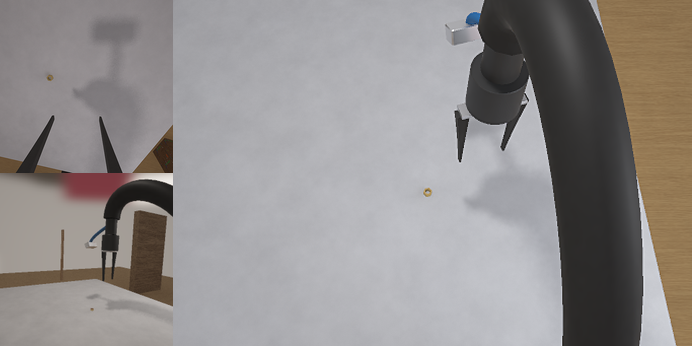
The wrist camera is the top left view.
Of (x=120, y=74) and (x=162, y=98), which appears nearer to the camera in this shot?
(x=120, y=74)

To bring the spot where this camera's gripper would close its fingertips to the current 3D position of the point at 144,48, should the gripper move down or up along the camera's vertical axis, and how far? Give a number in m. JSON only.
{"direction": "up", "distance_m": 0.129}

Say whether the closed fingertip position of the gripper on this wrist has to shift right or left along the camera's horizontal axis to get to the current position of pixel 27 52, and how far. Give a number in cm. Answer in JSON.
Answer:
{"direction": "left", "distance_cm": 11.6}

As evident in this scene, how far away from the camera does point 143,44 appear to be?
23.4cm

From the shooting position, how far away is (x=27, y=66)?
25.6 centimetres

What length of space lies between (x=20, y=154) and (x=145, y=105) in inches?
16.90

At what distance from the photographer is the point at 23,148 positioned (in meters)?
0.365

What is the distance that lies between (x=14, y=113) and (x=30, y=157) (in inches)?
10.04

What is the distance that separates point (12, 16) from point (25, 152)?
1.295ft

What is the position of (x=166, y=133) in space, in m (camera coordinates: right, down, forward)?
(0.860, 0.506, 1.195)

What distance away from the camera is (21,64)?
0.836 ft

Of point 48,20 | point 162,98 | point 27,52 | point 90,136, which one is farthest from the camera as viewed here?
point 90,136

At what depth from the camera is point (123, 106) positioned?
0.966 ft

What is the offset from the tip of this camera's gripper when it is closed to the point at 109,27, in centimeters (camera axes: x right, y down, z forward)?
(6.0, -16.6, 5.7)

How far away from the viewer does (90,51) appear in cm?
24.1

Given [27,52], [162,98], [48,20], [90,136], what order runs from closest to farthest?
1. [48,20]
2. [27,52]
3. [162,98]
4. [90,136]

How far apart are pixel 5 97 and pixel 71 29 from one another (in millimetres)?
241

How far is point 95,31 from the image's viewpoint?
226 mm

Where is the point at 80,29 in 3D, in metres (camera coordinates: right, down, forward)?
(-0.012, -0.115, 0.225)

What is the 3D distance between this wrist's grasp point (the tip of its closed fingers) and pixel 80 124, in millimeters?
168

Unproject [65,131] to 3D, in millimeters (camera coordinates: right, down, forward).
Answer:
(-64, 134, 332)

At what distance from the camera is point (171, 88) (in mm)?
272

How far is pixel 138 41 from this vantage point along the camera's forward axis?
0.231m

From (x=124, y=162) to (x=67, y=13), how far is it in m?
0.471

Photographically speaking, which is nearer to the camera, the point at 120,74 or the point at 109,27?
the point at 109,27

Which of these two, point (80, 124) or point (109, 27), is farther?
point (80, 124)

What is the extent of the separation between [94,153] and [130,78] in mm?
276
